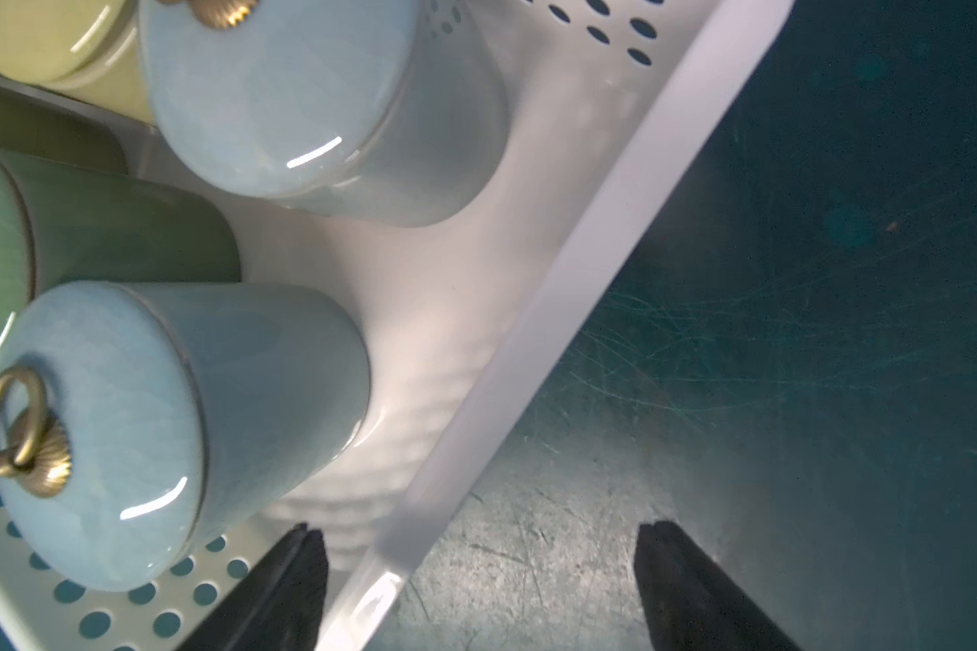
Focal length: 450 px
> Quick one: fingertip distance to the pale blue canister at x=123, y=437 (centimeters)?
Around 8.7 cm
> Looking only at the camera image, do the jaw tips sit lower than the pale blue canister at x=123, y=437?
Yes
